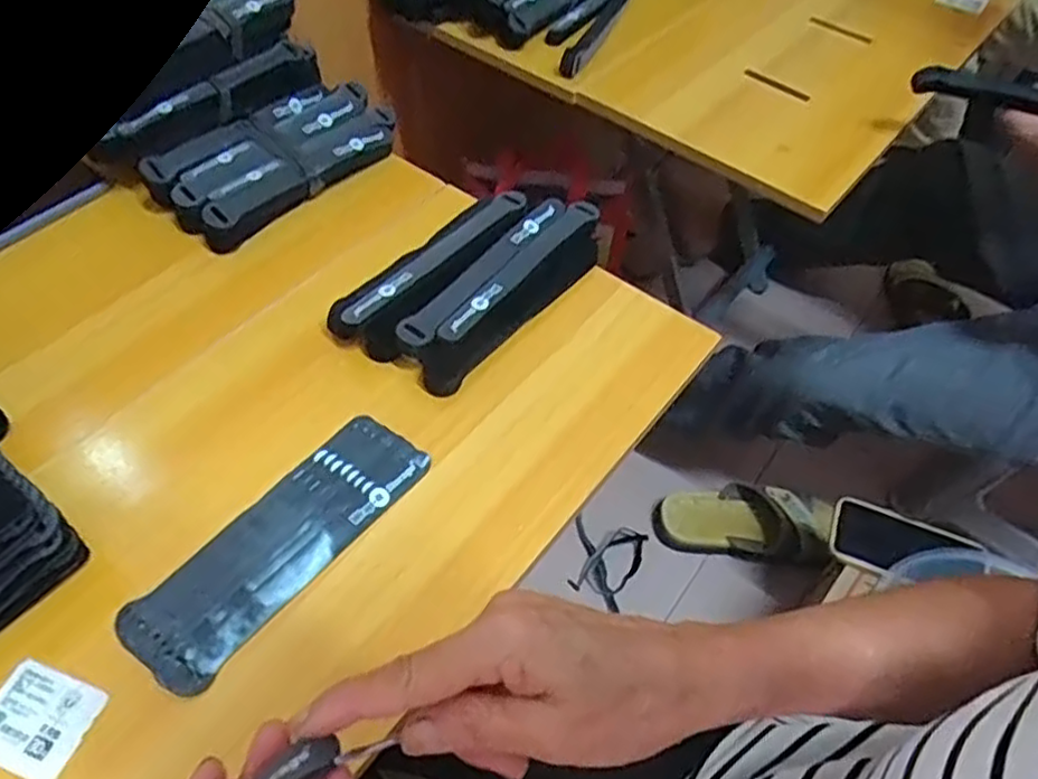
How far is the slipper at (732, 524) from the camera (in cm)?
99.9
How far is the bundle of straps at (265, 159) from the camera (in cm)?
65.7
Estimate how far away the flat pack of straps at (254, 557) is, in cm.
45.2
